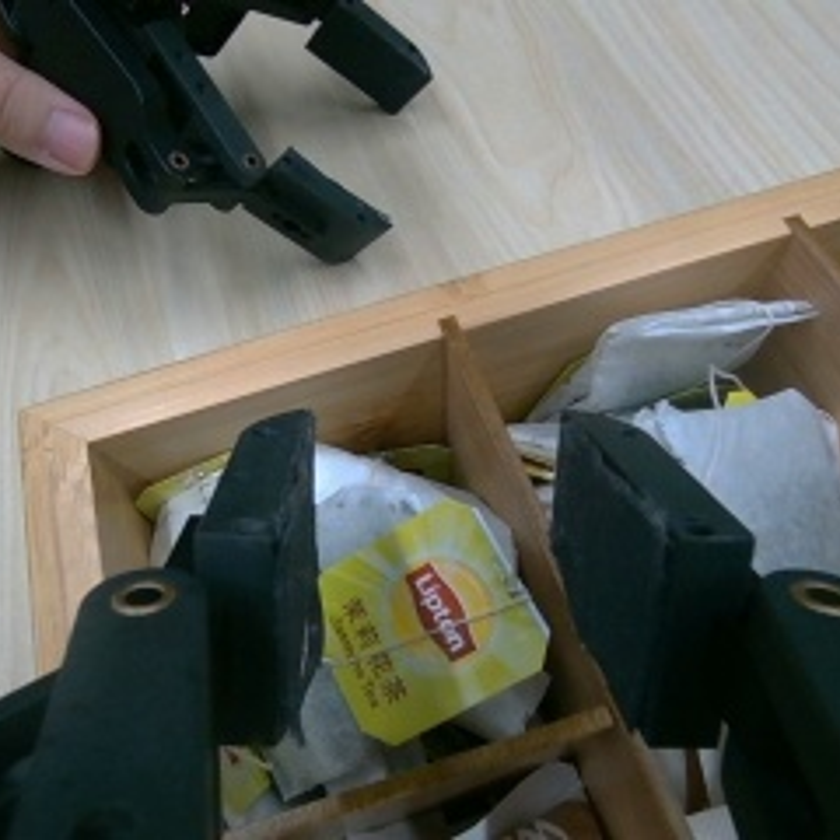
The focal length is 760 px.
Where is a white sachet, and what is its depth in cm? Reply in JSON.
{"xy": [656, 355], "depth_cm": 13.9}
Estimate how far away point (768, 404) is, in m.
0.13
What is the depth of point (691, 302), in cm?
15.1
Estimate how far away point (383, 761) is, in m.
0.12
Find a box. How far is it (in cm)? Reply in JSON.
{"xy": [414, 372], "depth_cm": 14.4}
